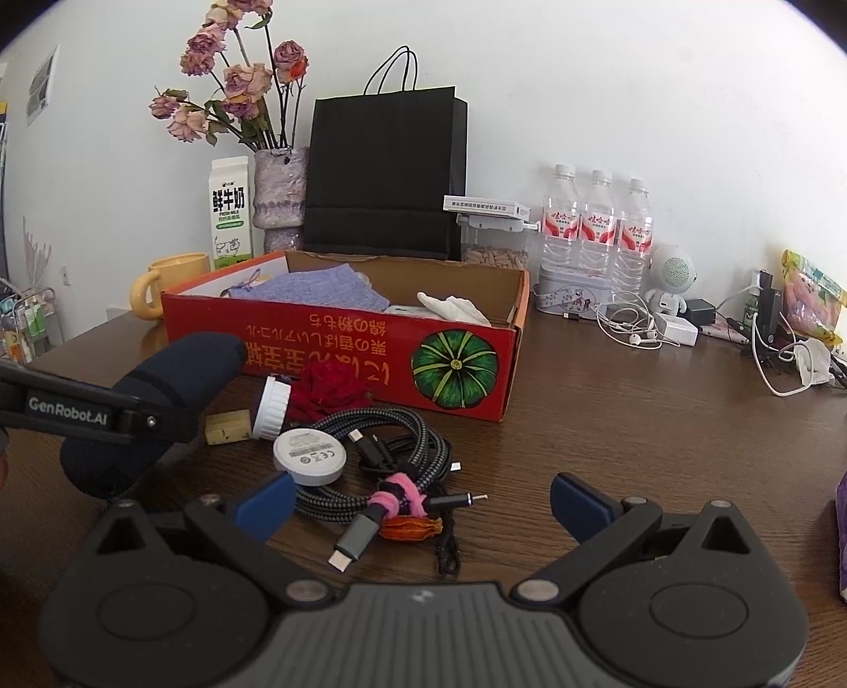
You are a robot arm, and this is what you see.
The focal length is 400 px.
Width across the white round puck, please. 4.0 cm
What's the distance from my viewpoint to the cork block? 23.3 cm
Camera-to-case range? 19.6 cm
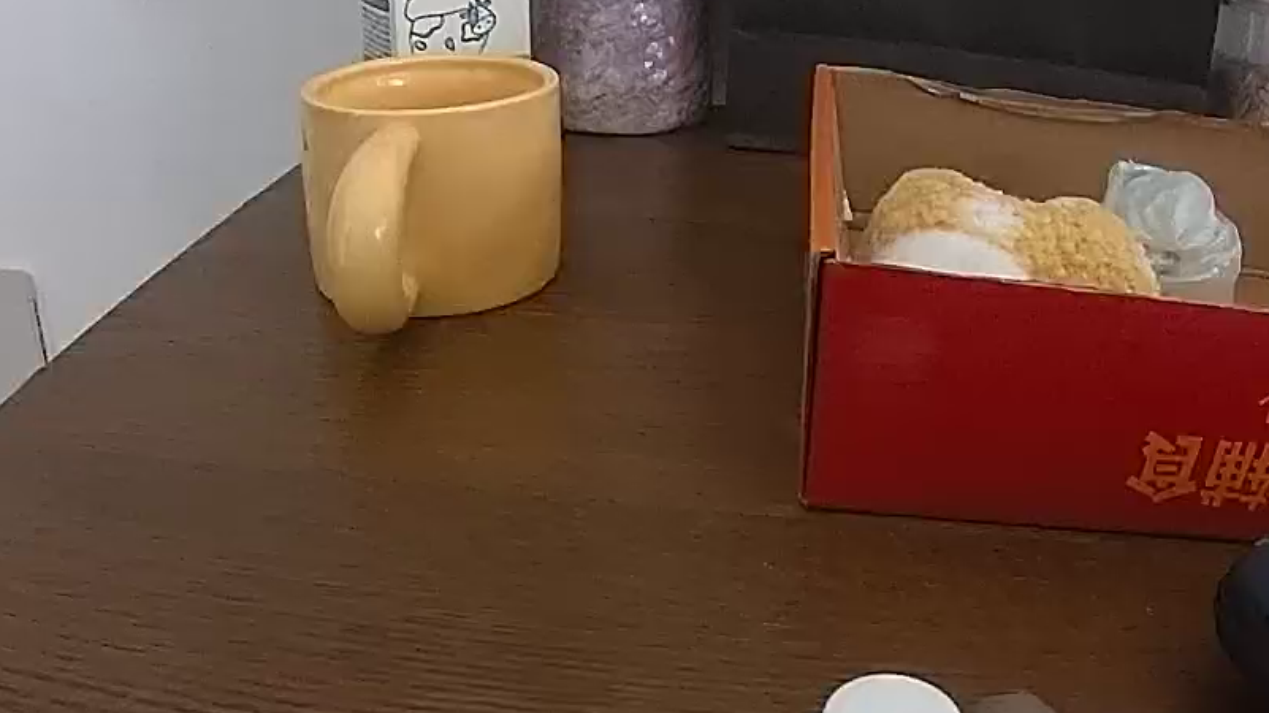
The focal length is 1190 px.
Width across the yellow mug, please. 9.4 cm
What's the distance from my viewpoint to the yellow mug? 38.7 cm
Camera-to-red cardboard box range? 28.4 cm
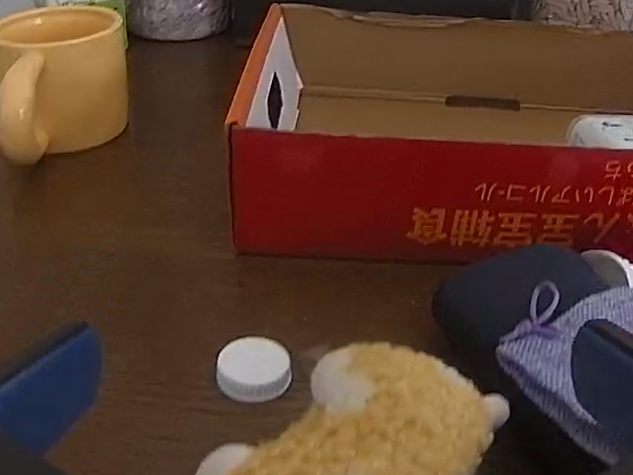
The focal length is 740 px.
Width across the white cap, please. 3.0 cm
What's the distance from my viewpoint to the yellow mug? 44.1 cm
Camera-to-red cardboard box range? 35.1 cm
